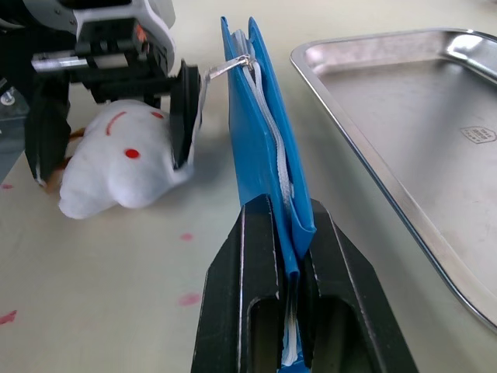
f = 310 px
<question>Is the white plush toy located at <119, 165> narrow enough for the jaws at an opening of 20 cm? Answer yes or no.</question>
<answer>yes</answer>
<question>hey, quick one: if someone slid the tray located at <409, 97> over to the white plush toy located at <119, 165>, would it be getting closer to the camera or farther from it?</question>
<answer>closer</answer>
<question>Across the image, toward the tray located at <409, 97>, which way does the white plush toy located at <119, 165> need to go? Left or right?</question>
<answer>right</answer>
<question>Tell me whether the white plush toy located at <119, 165> needs to go down or up in the image to reach the tray located at <409, 97>.</question>
<answer>up</answer>
